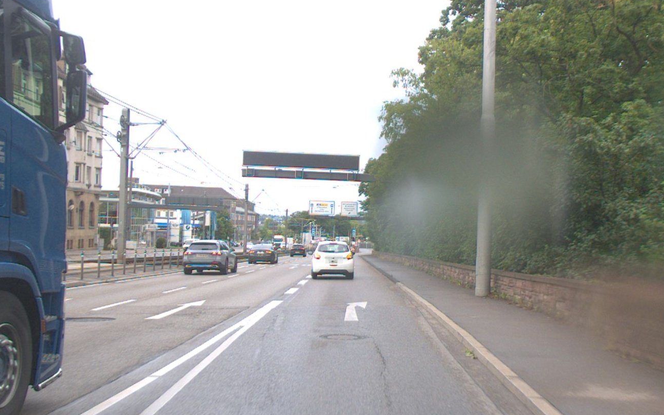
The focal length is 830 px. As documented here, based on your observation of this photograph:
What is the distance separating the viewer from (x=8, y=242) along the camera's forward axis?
6292mm

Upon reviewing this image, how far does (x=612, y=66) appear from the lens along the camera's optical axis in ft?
76.9

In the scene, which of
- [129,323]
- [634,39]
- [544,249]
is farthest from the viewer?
[634,39]

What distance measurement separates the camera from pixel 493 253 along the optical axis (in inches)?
922

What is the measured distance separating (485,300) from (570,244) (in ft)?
12.7

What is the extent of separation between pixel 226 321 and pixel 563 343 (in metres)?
5.92

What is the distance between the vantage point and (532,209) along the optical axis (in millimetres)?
20185

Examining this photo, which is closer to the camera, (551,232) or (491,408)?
(491,408)

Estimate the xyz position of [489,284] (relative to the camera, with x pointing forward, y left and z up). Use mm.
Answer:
(20549, -3968, -1838)

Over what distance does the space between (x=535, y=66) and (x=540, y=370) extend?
18444mm

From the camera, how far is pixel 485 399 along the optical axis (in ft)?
24.8

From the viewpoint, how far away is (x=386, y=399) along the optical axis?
7534 mm

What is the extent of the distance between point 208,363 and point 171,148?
3672cm

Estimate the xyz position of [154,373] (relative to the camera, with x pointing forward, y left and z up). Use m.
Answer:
(8.86, 1.88, -1.68)

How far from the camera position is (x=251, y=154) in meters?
54.1

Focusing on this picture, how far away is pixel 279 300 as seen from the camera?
19.2 m

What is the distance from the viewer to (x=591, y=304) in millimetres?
12830

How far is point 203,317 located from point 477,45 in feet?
46.9

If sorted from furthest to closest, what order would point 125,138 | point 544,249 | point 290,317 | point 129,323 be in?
point 125,138, point 544,249, point 290,317, point 129,323

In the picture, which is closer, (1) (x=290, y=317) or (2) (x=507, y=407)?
(2) (x=507, y=407)

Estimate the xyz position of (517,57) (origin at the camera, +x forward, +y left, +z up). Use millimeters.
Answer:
(23652, -5341, 4126)

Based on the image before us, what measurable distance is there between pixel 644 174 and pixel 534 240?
3264 millimetres

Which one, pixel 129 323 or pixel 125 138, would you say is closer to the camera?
pixel 129 323
